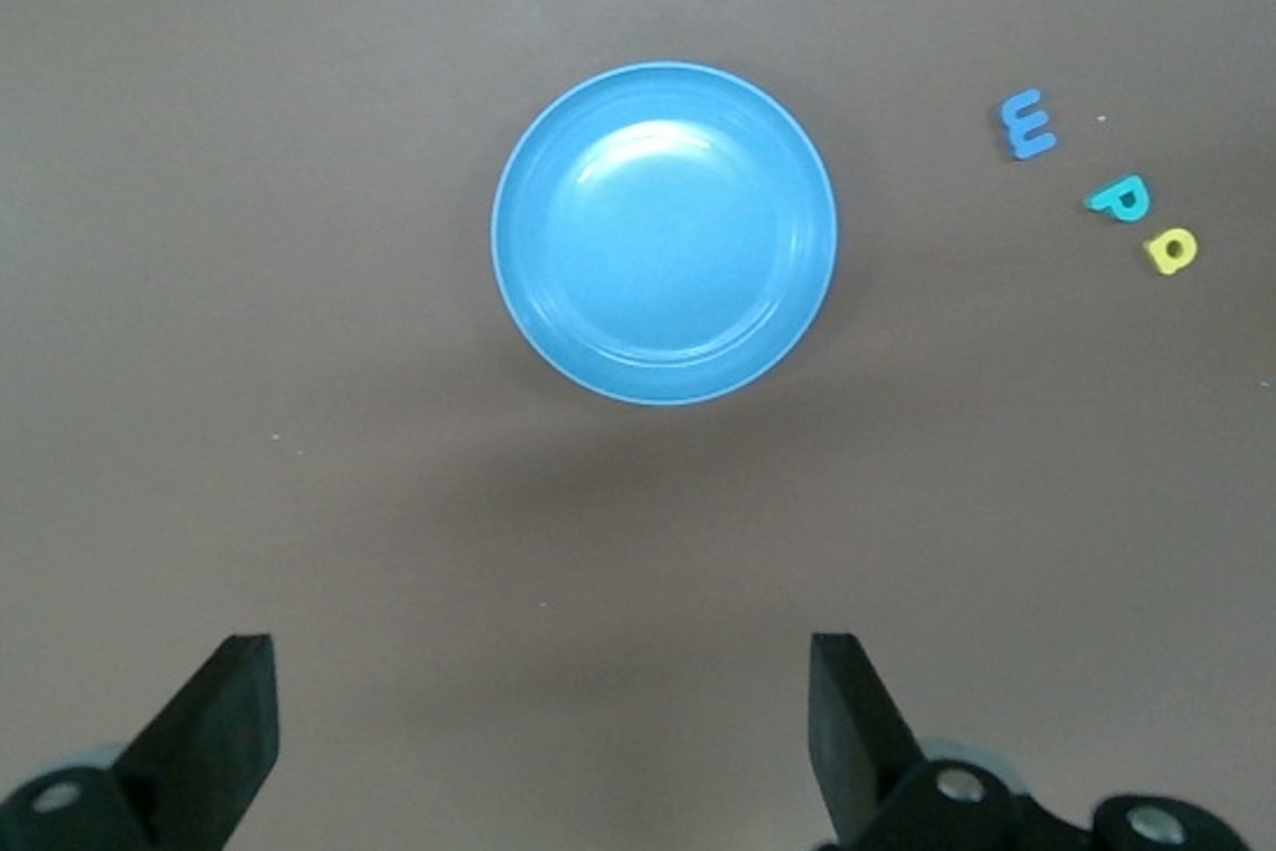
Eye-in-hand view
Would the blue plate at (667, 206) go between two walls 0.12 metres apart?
No.

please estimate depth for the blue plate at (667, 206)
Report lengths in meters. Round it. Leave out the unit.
0.53

